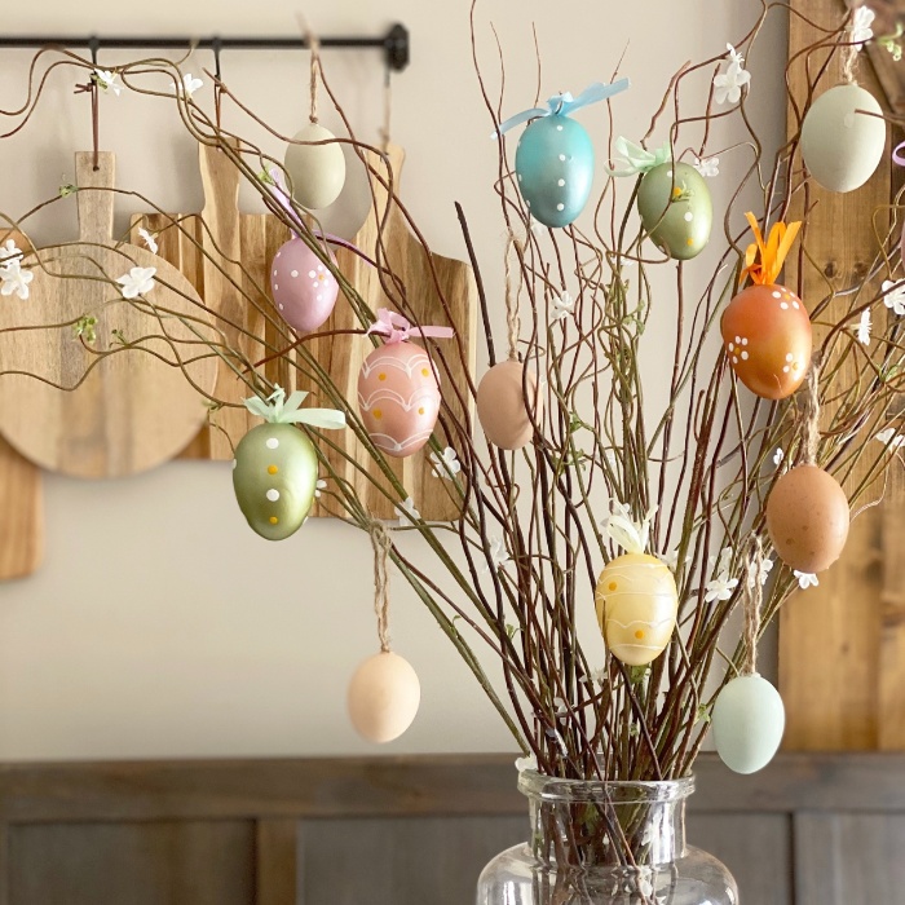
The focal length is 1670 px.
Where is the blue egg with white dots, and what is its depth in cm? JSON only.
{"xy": [555, 168], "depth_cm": 87.1}
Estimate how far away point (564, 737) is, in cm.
94.3
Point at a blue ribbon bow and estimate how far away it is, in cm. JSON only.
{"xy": [565, 104], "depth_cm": 89.1}
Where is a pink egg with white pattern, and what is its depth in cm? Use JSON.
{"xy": [398, 398], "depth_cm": 86.5}
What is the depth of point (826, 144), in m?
0.863
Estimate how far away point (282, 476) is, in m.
0.851
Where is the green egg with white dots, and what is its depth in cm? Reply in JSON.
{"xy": [276, 479], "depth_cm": 85.0}
